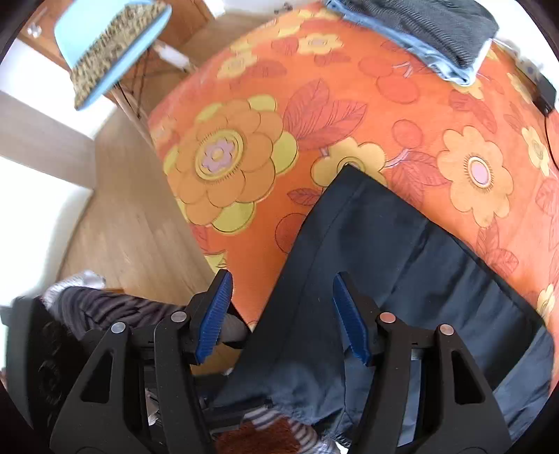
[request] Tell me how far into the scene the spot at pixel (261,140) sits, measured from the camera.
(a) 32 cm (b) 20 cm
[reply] b
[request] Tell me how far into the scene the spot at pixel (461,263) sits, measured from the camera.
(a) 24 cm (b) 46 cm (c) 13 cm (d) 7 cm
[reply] c
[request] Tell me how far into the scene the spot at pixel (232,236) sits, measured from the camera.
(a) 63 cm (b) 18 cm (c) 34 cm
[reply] b
